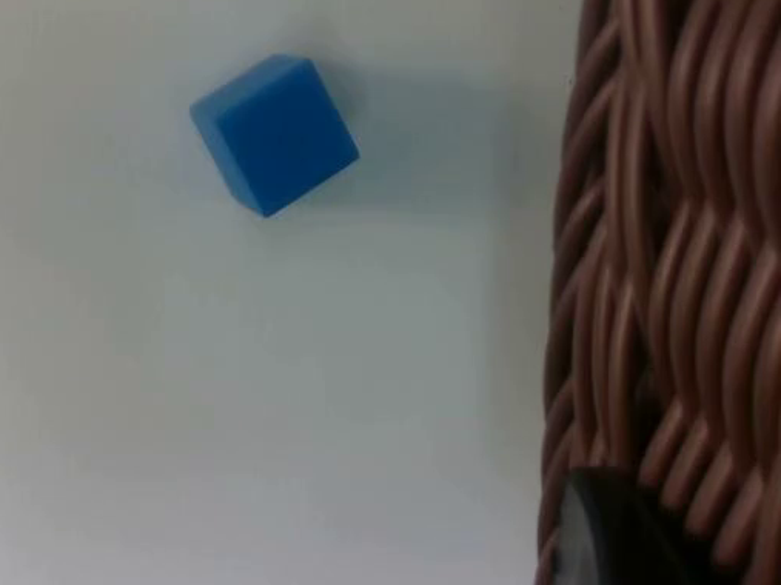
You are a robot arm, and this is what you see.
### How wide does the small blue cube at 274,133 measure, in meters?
Just about 0.037 meters.

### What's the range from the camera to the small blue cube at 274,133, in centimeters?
About 23.7 centimeters from the camera.

